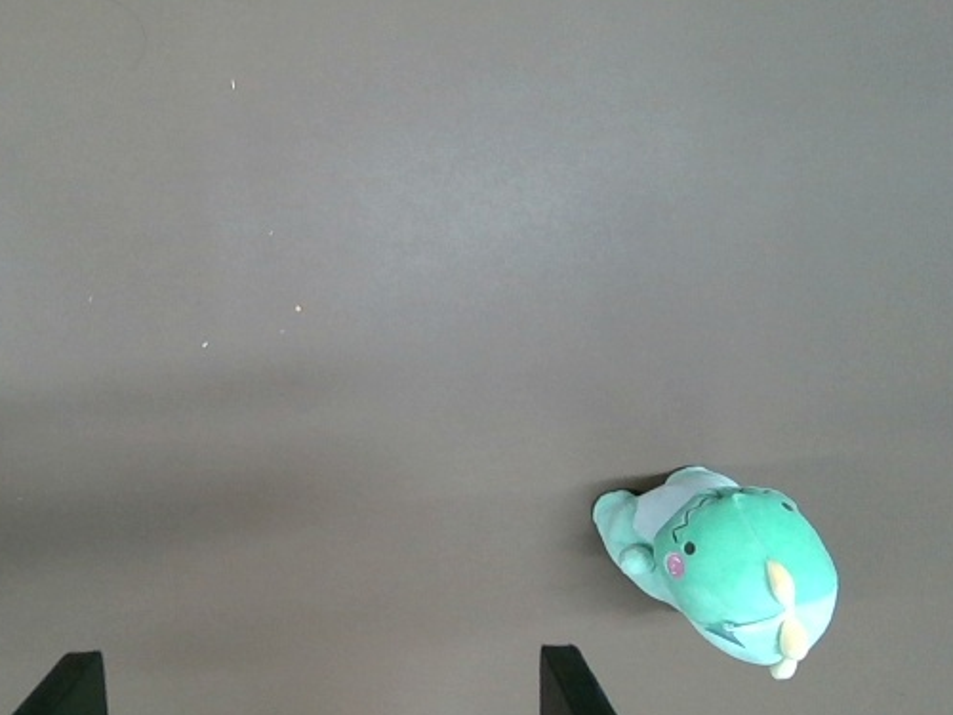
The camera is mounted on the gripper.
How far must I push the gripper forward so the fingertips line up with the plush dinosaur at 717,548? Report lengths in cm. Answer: 27.6
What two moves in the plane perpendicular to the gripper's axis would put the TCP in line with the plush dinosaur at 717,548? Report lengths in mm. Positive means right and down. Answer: +224, +67
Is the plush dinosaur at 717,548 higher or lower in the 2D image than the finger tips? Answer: higher
